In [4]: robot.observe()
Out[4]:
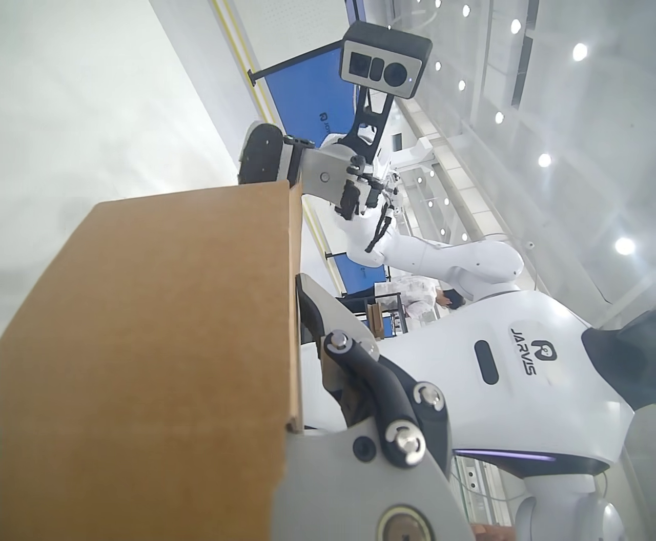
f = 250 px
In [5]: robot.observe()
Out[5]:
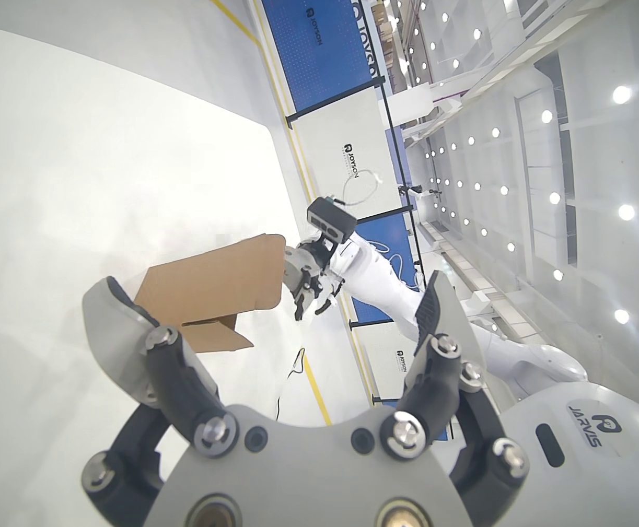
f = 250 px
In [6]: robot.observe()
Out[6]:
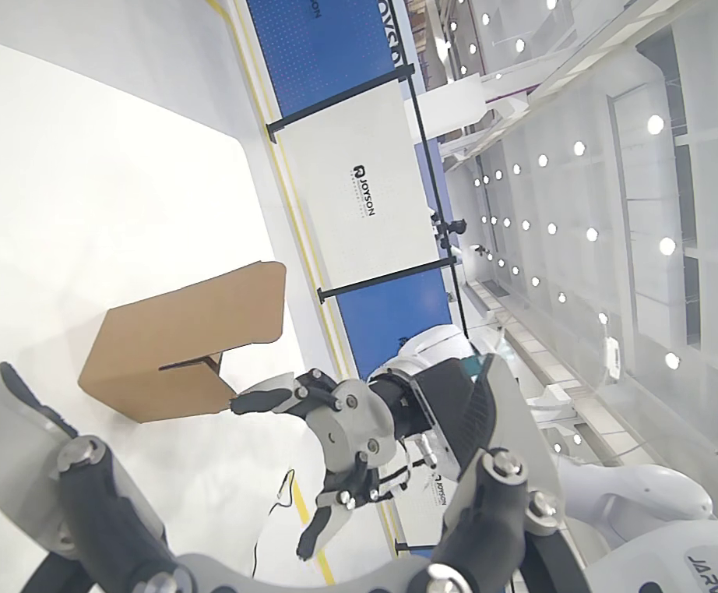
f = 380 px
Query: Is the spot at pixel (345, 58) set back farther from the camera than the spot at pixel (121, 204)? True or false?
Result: true
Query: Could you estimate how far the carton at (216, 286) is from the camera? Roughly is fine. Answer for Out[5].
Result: 0.2 metres
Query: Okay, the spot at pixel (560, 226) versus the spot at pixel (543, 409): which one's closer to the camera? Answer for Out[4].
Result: the spot at pixel (543, 409)
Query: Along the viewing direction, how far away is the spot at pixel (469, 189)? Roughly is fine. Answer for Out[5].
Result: 6.4 metres
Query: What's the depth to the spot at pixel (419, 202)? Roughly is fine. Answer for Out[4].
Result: 6.1 metres
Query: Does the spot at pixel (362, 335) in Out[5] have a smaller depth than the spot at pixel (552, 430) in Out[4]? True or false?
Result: false
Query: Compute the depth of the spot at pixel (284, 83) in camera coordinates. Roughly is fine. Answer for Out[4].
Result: 2.5 metres
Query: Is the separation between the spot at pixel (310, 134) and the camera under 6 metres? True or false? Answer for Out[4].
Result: true
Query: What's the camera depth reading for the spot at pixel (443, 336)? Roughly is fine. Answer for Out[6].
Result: 0.4 metres
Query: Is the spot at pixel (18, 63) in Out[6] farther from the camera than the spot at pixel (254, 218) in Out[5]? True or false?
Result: false
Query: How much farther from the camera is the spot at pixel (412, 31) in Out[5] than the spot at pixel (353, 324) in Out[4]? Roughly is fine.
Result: 5.5 metres
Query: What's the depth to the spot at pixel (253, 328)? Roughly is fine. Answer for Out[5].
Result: 0.5 metres
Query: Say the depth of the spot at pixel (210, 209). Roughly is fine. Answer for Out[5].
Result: 0.4 metres
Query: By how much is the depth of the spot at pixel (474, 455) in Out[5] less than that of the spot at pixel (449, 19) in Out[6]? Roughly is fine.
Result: 6.5 metres
